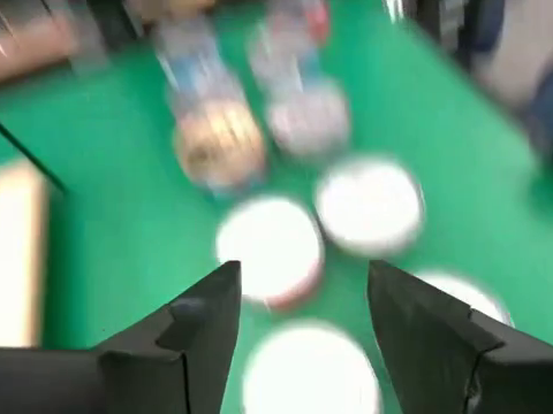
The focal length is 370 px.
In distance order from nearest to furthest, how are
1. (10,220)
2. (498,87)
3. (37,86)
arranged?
(10,220) → (498,87) → (37,86)

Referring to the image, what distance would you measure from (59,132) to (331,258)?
0.36 m

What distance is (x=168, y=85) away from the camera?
0.45m

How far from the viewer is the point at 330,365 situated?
240 mm

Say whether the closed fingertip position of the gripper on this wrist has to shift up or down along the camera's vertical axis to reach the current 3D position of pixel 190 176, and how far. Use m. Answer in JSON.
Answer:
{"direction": "up", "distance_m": 0.048}

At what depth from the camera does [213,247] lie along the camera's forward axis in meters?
0.33

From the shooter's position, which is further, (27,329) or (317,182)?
(317,182)

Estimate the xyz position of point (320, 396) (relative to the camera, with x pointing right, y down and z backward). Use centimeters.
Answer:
(2.7, 11.8, -23.1)

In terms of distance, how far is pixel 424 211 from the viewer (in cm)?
30.8

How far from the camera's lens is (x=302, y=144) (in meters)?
0.35

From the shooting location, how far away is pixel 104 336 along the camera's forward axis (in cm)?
30.0

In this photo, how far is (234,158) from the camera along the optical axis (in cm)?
33.1

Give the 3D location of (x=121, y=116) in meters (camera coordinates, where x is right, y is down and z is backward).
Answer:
(-0.182, -0.106, -0.435)

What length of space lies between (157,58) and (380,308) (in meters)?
0.48

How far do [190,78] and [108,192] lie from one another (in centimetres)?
14.9

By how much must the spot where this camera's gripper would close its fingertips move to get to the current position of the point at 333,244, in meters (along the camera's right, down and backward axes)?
(0.037, 0.010, -0.195)

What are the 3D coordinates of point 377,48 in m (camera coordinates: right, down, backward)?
(0.113, -0.178, -0.420)

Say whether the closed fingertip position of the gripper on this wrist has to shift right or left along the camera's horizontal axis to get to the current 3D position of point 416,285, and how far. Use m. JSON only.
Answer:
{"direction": "right", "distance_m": 0.024}

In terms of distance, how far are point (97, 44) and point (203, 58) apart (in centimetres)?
20.6

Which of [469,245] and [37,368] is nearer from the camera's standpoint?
[37,368]

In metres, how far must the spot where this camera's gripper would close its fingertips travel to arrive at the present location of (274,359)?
0.16

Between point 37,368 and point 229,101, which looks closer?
point 37,368

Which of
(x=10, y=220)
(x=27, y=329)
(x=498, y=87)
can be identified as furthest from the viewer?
(x=498, y=87)

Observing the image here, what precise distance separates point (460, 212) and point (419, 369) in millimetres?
255

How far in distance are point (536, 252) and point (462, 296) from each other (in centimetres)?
8.3

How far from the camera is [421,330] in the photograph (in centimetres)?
7.8

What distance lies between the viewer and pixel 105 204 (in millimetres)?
371
